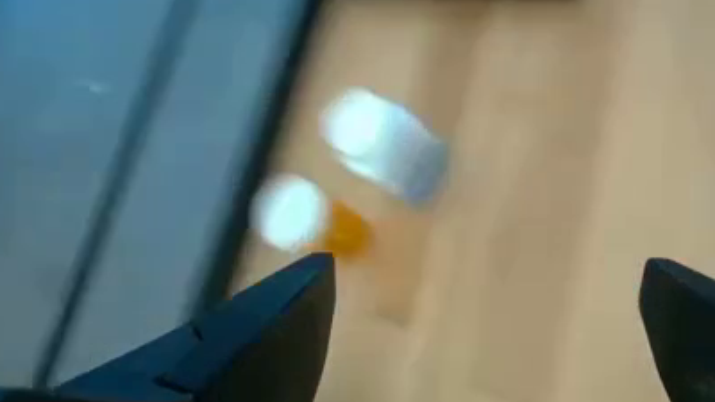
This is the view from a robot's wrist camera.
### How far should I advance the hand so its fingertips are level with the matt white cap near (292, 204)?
approximately 23.1cm

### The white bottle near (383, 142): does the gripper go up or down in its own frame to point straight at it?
down

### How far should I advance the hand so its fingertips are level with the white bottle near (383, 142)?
approximately 22.2cm

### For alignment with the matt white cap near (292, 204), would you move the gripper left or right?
left

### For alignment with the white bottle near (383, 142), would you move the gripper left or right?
left

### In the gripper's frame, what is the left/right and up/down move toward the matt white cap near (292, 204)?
left: 10.0cm, then down: 7.7cm

